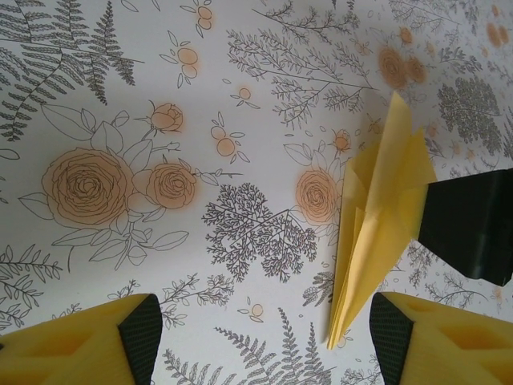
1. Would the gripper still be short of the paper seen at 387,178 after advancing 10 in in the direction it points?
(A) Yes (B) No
B
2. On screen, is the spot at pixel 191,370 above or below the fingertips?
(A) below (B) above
A
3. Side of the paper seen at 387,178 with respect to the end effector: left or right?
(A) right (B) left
A
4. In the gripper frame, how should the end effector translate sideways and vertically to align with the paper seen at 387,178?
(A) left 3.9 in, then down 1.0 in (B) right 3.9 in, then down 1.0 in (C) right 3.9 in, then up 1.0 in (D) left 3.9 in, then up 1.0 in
B
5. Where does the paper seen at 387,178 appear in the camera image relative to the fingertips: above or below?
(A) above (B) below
A
